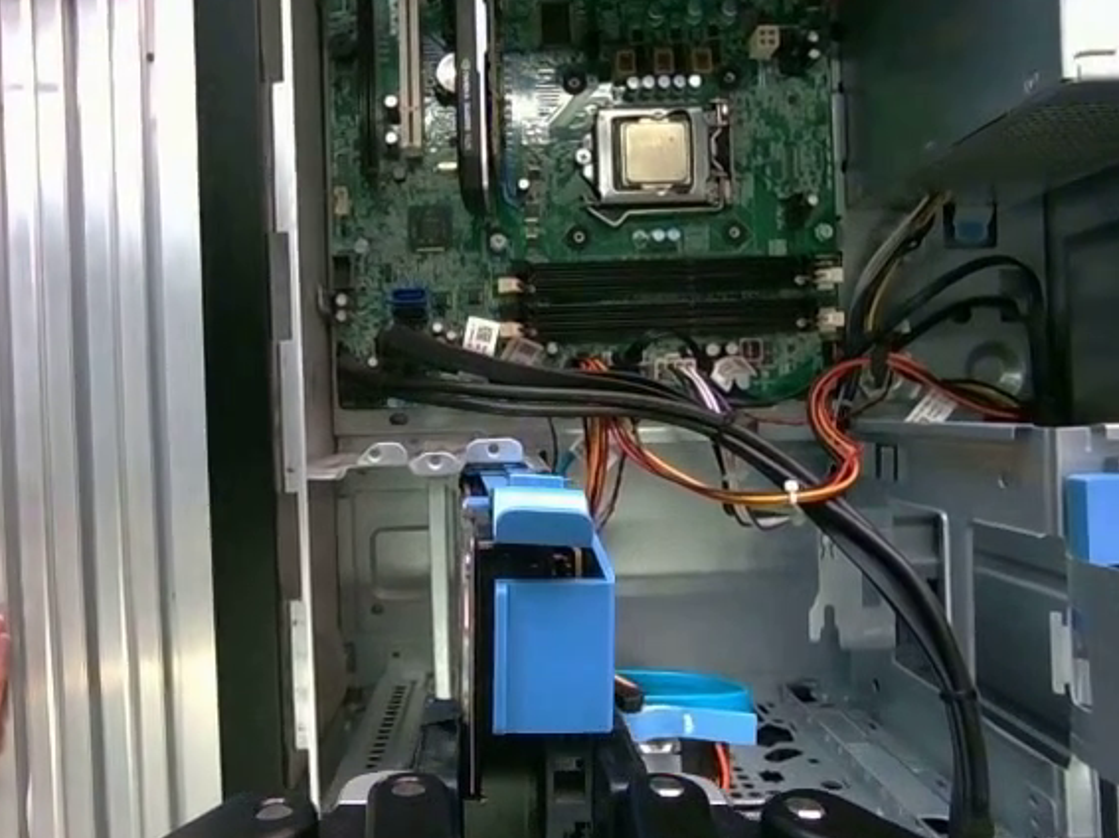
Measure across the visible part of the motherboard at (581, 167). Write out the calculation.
Physical size ≈ 24.1 cm
Edges: (333, 167), (835, 167)
Size in pixels = 835 - 333 = 502 px
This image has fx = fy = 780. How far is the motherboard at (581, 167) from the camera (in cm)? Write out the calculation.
Distance from the camera = focal length × physical size / size in pixels = 780 × 24.1 / 502 = 37.4 cm
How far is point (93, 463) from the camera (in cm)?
39.7
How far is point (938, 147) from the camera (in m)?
0.30
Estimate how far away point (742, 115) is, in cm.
37.3
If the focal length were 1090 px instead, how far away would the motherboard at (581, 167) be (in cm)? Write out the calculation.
Distance from the camera = focal length × physical size / size in pixels = 1090 × 24.1 / 502 = 52.3 cm
